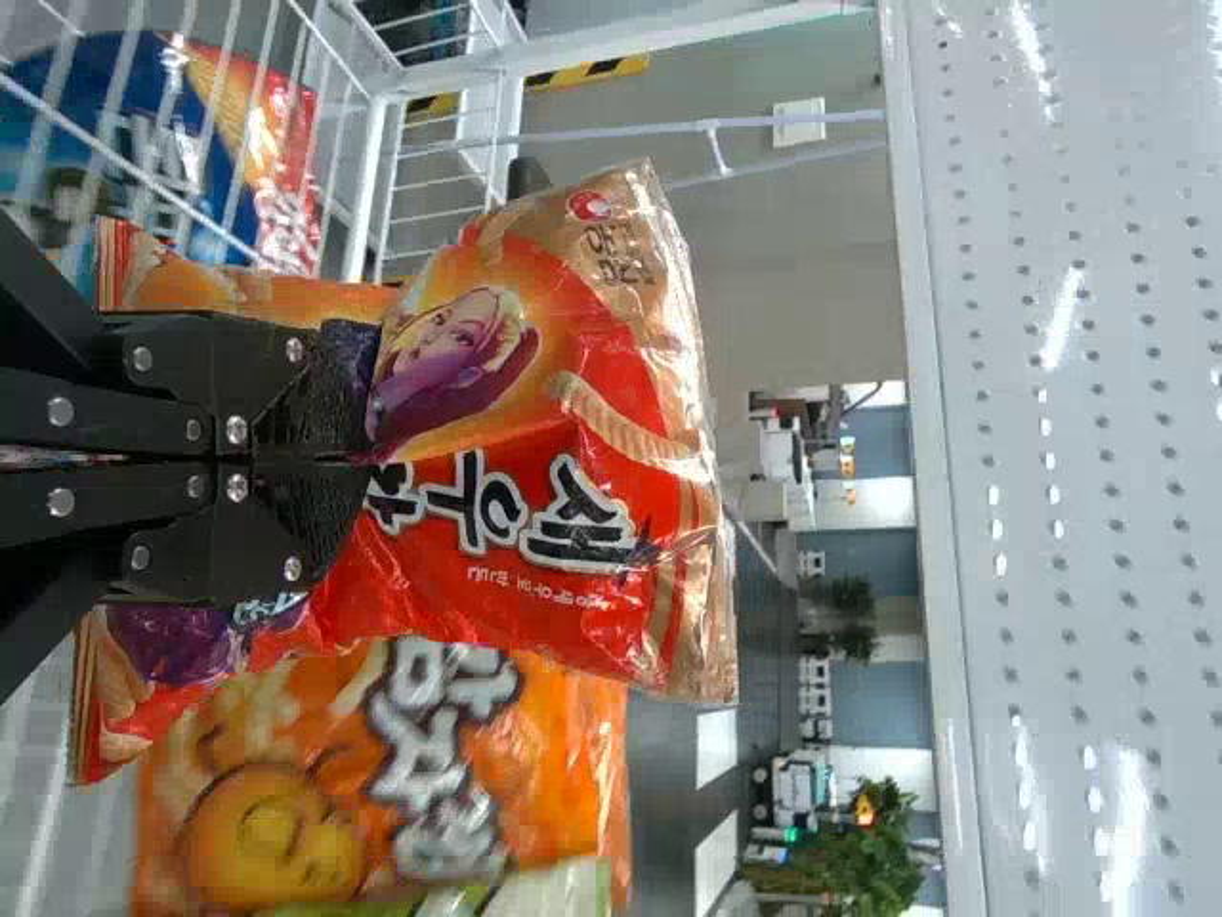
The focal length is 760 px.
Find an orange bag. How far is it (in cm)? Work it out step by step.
Pixel: (388, 765)
Edges: (138, 783), (624, 767)
Span in pixels = √((624 - 138)² + (783 - 767)²) = 486 px
Actual span ≈ 21.0 cm
Depth = focal length × actual span / span in pixels = 760 × 21.0 / 486 = 32.8 cm
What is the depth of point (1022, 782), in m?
0.302
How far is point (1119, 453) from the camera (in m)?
0.329
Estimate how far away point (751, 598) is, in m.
6.991
